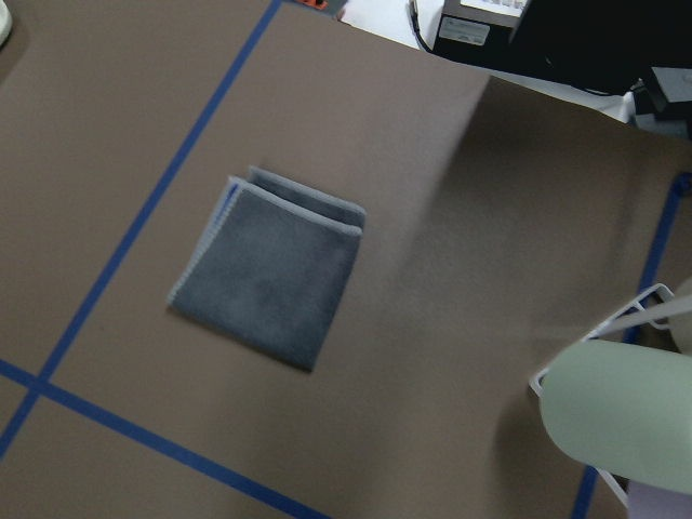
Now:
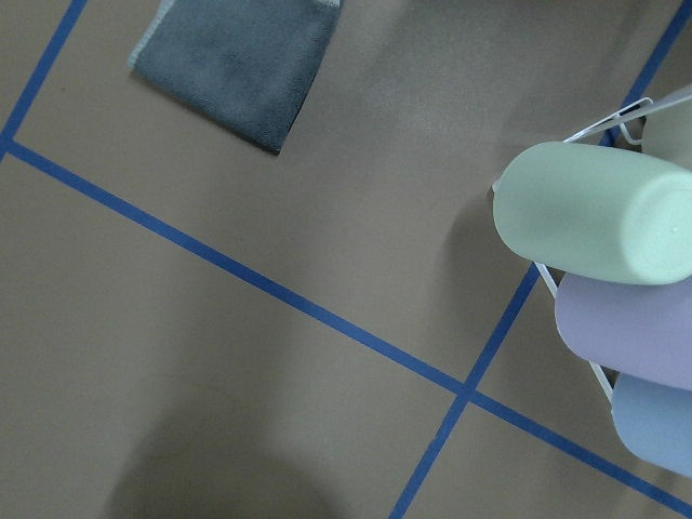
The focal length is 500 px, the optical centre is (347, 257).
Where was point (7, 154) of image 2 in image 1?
[40, 396]
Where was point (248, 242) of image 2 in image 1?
[287, 469]
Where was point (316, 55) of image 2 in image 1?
[342, 276]
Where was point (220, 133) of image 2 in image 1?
[254, 357]
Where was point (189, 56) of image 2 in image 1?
[224, 288]
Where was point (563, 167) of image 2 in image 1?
[611, 374]
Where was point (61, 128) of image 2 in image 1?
[97, 366]
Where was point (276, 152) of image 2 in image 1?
[309, 370]
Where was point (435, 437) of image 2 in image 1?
out of view
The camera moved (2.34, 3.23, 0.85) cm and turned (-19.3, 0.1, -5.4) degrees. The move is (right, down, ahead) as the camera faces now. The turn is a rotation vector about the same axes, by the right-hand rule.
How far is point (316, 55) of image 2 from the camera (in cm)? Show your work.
In image 1: (342, 276)
Lens distortion: small
With the camera's turn undone = (342, 276) rotated by (19.3, -0.1, 5.4) degrees = (347, 103)
Disparity in y = 103 - 55 = 48 px
Pixels from centre = 103 - 257 = -154 px
Depth = (focal length × move down - pixels from centre × move ahead) / disparity = (500 × 3.23 - (-154) × 0.85) / 48 = (1615 - (-130.9)) / 48 = 1745.9 / 48 = 36.4 cm
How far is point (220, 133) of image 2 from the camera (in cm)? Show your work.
In image 1: (254, 357)
Lens distortion: small
With the camera's turn undone = (254, 357) rotated by (19.3, -0.1, 5.4) degrees = (253, 178)
Disparity in y = 178 - 133 = 45 px
Pixels from centre = 178 - 257 = -79 px
Depth = (focal length × move down - pixels from centre × move ahead) / disparity = (500 × 3.23 - (-79) × 0.85) / 45 = (1615 - (-67.15)) / 45 = 1682.15 / 45 = 37.4 cm
